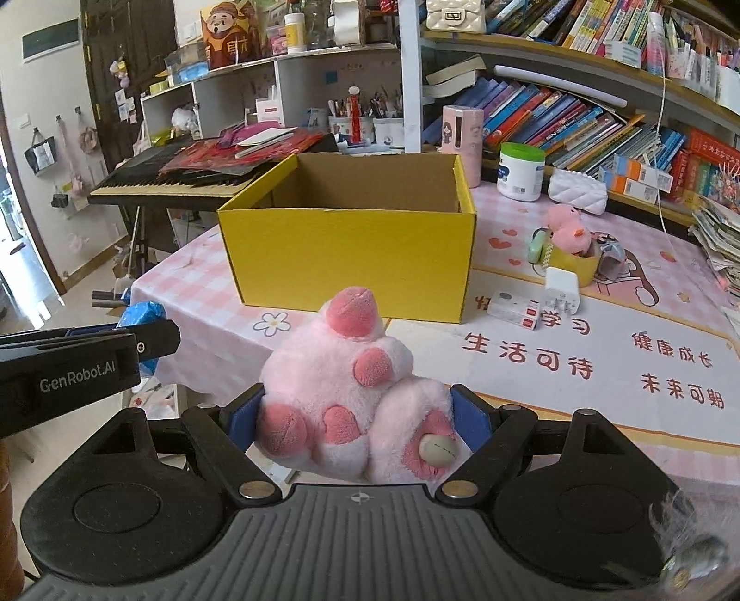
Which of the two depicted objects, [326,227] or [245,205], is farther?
[245,205]

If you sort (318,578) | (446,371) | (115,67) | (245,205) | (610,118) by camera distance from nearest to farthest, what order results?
(318,578)
(446,371)
(245,205)
(610,118)
(115,67)

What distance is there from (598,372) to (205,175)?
815 millimetres

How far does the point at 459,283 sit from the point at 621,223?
50.9 cm

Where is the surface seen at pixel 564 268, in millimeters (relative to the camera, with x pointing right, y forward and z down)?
(256, 369, -47)

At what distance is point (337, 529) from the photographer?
4.7 centimetres

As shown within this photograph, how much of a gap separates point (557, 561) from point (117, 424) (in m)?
0.100

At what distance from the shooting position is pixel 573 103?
544 millimetres

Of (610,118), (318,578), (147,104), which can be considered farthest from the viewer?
(147,104)

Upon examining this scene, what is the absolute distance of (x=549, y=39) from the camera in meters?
0.487

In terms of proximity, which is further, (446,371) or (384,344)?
(446,371)

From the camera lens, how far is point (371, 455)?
115 millimetres

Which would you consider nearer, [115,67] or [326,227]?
[326,227]

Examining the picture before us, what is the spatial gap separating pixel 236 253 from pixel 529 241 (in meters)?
0.403

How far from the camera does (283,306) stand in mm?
368

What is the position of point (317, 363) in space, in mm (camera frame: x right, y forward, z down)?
(-15, 125, 21)

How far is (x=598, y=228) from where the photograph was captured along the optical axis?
1.657 feet

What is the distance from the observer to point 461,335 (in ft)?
1.062

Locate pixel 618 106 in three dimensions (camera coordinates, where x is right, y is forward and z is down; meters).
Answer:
(0.563, 0.487, -0.434)

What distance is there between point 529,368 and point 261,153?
707 mm

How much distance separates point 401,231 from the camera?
28.4cm

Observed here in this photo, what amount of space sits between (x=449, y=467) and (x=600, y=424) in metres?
0.059

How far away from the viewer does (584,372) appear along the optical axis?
271 millimetres
